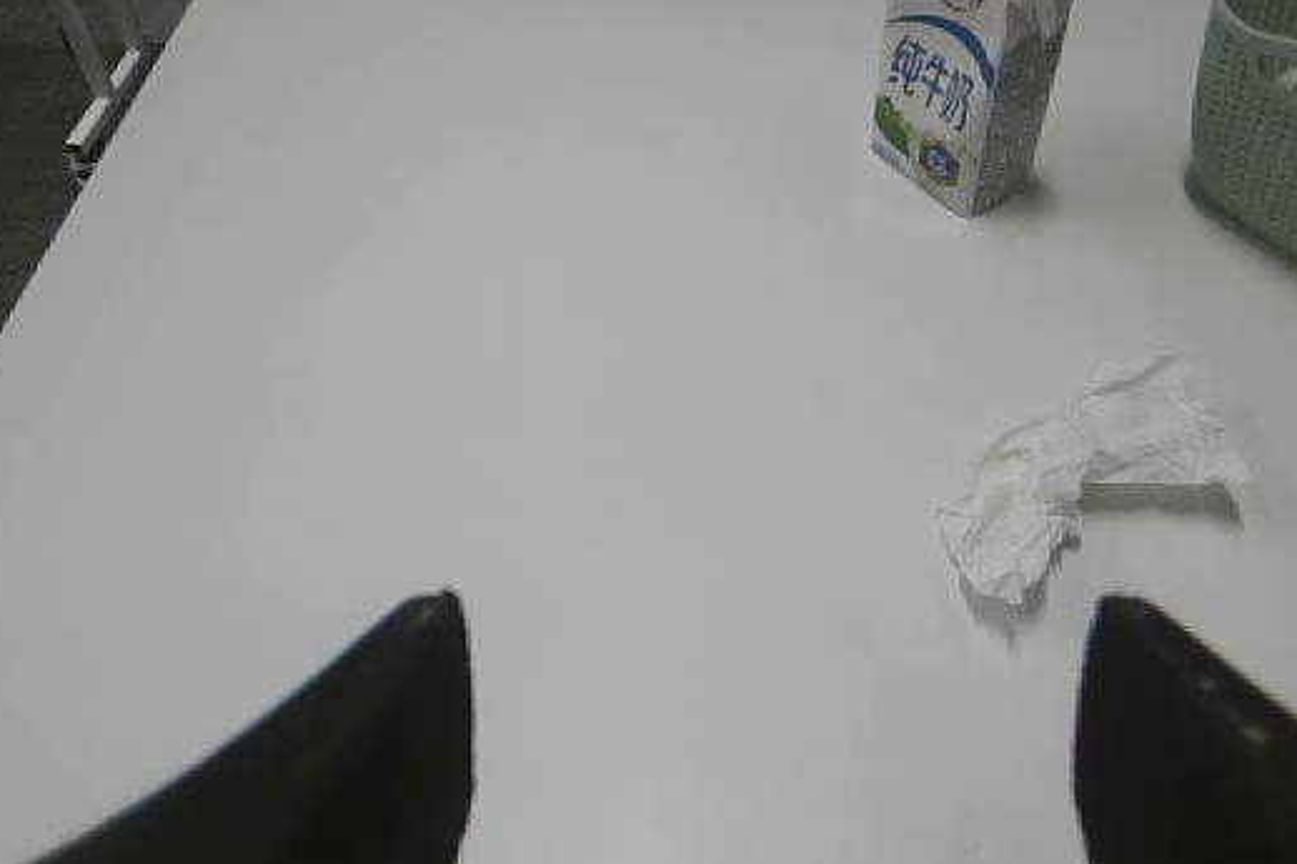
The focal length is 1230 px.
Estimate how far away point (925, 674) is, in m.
0.386
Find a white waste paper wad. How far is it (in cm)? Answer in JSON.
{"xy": [1135, 429], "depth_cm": 42.8}
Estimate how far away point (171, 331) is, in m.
0.486
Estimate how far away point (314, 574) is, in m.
0.411
